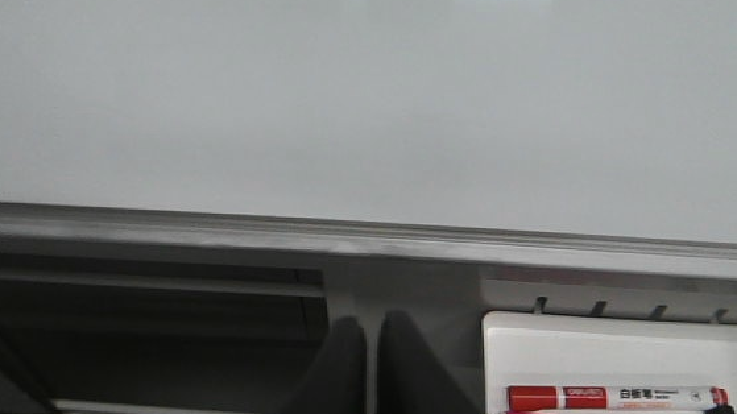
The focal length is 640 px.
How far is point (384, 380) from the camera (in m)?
0.10
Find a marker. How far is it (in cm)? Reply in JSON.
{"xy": [524, 398], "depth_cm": 42.6}
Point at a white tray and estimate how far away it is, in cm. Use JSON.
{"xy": [530, 347], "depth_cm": 44.8}
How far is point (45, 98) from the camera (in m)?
0.32
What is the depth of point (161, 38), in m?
0.30
